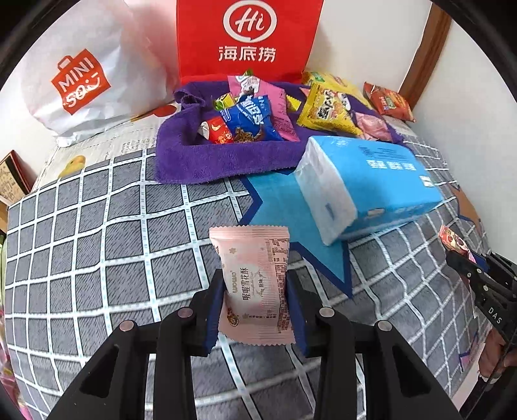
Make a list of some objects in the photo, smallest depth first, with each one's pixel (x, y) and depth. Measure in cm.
- blue tissue pack: [351, 188], 12.8 cm
- purple towel: [183, 156], 15.9 cm
- blue snack bag: [249, 120], 17.4 cm
- yellow snack bag: [226, 101], 18.9 cm
- small red snack packet: [219, 133], 19.8 cm
- yellow snack bag: [324, 108], 21.9 cm
- yellow snack bag: [293, 104], 22.9 cm
- yellow snack bag: [336, 83], 33.4 cm
- small red snack packet: [386, 101], 37.9 cm

